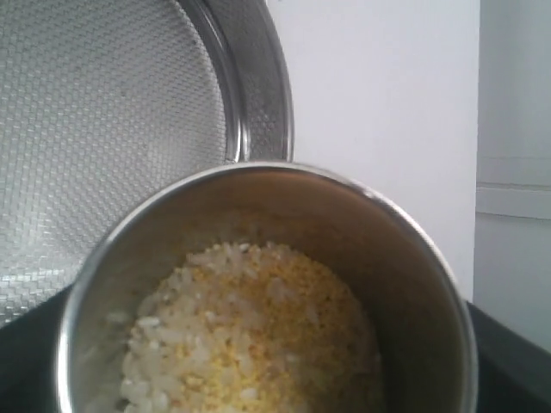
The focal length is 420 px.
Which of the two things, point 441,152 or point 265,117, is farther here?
point 441,152

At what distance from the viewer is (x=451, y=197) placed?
479 mm

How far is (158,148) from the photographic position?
23.9 cm

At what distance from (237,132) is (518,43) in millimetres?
834

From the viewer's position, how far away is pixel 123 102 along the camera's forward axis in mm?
227

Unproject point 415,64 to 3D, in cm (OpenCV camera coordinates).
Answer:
(14.1, -12.5, 42.7)

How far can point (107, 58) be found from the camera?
0.724ft

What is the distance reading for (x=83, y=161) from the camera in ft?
0.699

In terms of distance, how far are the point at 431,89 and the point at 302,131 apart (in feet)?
0.671

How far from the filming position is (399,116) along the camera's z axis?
408 millimetres

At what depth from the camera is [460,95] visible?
49.2cm

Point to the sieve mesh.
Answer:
[104, 129]

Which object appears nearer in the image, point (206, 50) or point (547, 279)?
point (206, 50)

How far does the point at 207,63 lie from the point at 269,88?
0.046m

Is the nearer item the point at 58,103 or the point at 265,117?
the point at 58,103

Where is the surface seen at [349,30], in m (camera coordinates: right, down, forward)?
(0.063, -0.133, 0.357)

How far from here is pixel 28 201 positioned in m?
0.196

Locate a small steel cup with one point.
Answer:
[284,176]

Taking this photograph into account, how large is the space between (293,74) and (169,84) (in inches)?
4.11

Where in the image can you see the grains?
(250, 336)
